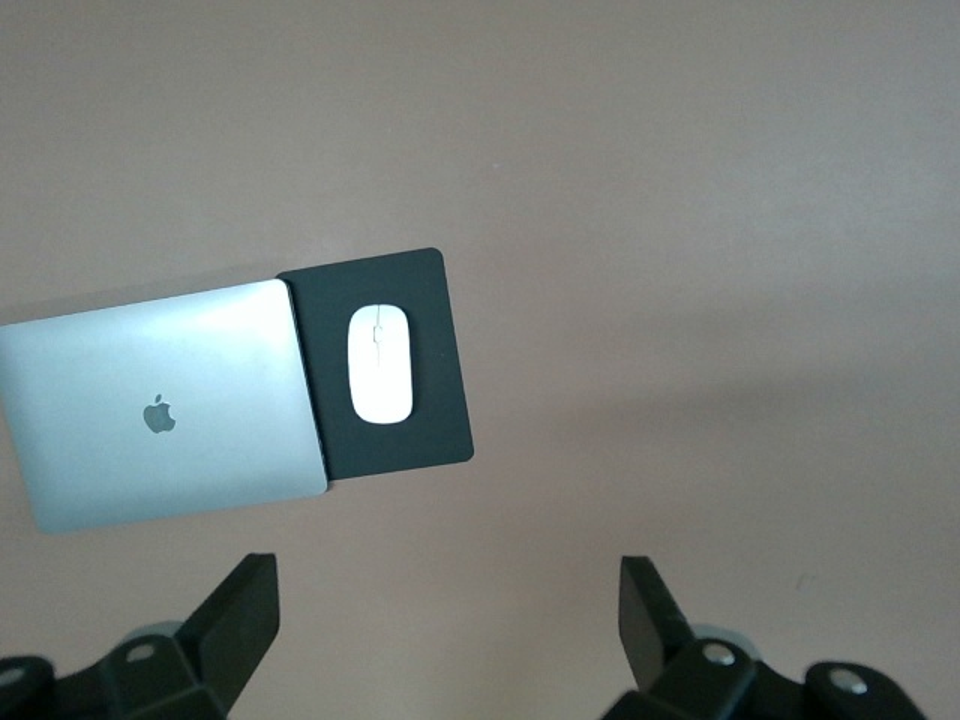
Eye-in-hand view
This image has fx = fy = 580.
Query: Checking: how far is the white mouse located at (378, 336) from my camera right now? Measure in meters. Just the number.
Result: 0.54
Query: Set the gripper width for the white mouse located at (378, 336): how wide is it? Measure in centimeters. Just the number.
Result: 6
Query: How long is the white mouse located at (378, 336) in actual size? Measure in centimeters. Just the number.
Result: 11
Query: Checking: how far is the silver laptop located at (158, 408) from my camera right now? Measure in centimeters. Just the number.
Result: 56
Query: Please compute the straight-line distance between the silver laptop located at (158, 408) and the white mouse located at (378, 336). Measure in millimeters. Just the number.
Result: 229
